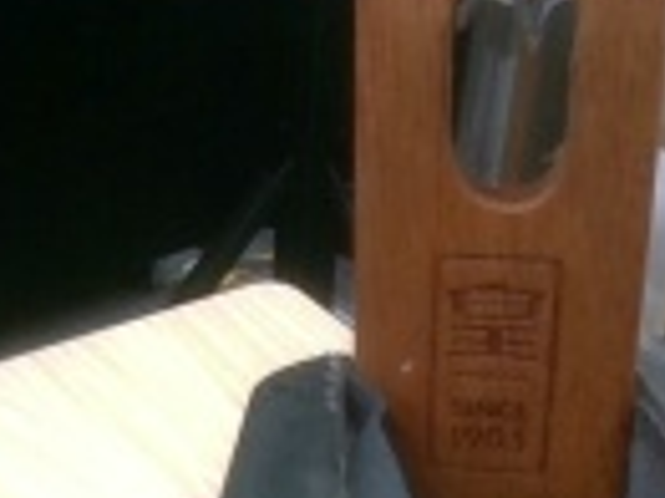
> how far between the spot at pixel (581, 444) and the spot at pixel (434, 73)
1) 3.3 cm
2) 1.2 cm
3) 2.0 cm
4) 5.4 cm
1) 3.3 cm
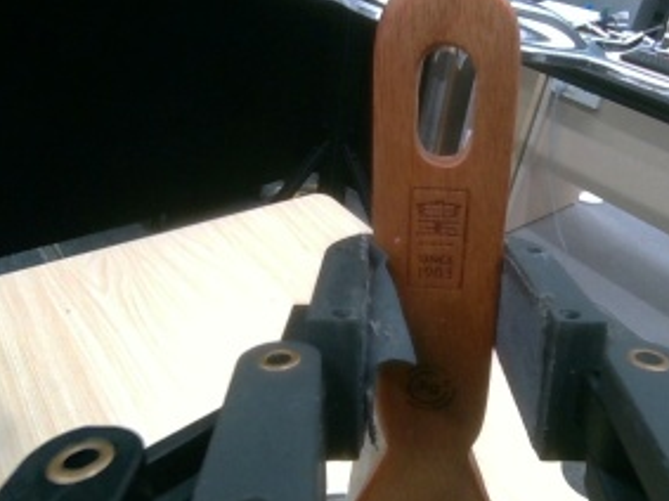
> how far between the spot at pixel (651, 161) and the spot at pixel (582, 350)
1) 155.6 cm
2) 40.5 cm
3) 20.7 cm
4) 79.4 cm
1) 155.6 cm
